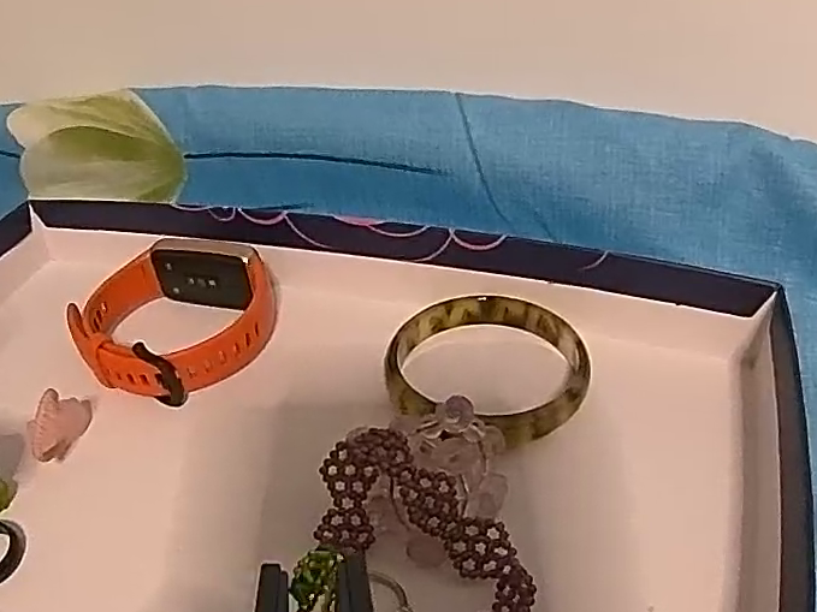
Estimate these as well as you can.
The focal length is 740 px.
Question: How wide is the orange watch seen at [217, 274], for grasping purposes?
Answer: 6.7 cm.

Question: Is the small pale pink charm seen at [57, 421] farther from the camera than the tray seen at [658, 518], or is it the other way around?
Answer: The small pale pink charm.

Question: How far into the scene is the orange watch seen at [217, 274], counting from the camera?
Answer: 25.5 cm.

